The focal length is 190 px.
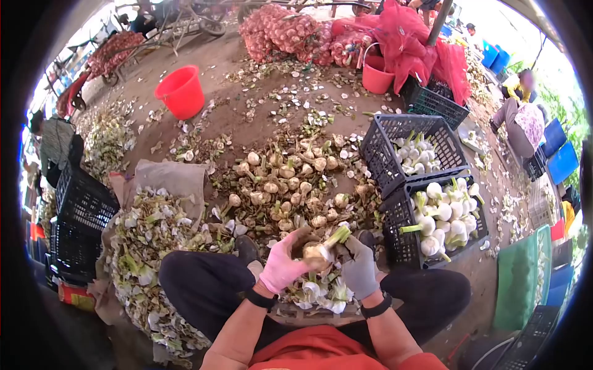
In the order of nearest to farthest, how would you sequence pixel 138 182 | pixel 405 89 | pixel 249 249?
pixel 249 249
pixel 138 182
pixel 405 89

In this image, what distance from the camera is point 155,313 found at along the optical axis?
425mm

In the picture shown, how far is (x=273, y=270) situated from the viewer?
308mm

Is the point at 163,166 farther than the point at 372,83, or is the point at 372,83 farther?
the point at 372,83

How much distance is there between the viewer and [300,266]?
303 millimetres

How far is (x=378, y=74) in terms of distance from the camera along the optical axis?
978 mm

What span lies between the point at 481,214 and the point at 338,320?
74.0 cm

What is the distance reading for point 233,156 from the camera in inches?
34.06

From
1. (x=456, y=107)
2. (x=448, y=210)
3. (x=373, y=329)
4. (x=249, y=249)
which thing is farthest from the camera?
(x=456, y=107)

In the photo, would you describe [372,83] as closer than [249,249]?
No

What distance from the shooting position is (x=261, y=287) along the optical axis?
29.8 centimetres

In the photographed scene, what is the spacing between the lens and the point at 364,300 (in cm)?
29.7

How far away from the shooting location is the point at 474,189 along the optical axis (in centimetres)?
56.8

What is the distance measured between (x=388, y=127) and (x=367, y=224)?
0.43 meters

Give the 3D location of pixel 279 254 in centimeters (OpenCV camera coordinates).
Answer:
(-5.0, 13.1, 32.4)

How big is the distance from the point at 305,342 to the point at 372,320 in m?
0.14

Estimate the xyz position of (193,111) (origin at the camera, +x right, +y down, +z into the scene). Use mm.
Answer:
(-689, -428, 938)

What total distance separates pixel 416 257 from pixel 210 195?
86.0 centimetres

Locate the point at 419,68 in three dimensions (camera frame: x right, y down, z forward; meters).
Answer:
(0.645, -0.658, 0.804)

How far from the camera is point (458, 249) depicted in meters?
0.51

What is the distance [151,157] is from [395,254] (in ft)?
4.58

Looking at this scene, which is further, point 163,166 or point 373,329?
point 163,166

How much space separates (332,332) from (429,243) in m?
0.39
